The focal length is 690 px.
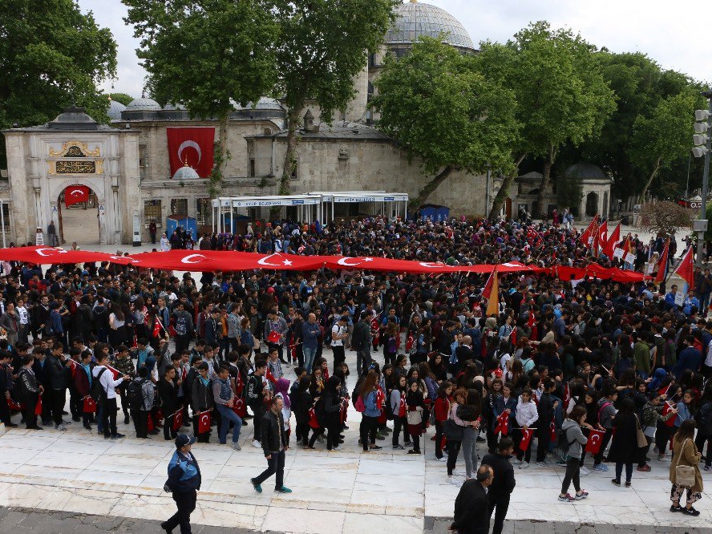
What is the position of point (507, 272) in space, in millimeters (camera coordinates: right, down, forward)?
(4281, 147, 19401)

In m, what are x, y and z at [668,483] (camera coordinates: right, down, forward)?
(4.60, 3.18, 10.04)

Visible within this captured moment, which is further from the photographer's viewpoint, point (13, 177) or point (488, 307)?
point (13, 177)

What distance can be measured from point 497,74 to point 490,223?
13546 millimetres

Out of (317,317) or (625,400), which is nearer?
(625,400)

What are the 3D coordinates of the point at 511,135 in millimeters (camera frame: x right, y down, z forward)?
(9360, -7908, 41321)

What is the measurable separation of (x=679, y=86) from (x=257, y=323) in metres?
53.4

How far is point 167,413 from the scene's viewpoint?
11145 millimetres

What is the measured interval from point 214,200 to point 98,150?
6490 mm

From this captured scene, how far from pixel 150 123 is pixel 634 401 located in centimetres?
4132

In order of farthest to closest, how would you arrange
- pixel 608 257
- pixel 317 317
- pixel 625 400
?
1. pixel 608 257
2. pixel 317 317
3. pixel 625 400

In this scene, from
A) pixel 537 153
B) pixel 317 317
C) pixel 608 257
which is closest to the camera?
pixel 317 317

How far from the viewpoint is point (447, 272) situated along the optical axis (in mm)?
19133

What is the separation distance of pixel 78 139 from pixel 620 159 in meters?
43.9

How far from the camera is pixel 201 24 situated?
1326 inches

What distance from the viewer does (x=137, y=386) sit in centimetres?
1098

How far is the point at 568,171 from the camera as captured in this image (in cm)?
5544

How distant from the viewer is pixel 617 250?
24.0m

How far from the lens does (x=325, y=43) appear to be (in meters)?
38.0

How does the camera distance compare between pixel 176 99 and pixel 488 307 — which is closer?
pixel 488 307

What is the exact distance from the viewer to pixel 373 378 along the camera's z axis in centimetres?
1051

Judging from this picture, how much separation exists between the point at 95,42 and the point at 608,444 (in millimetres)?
36767

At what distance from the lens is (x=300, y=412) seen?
1087cm
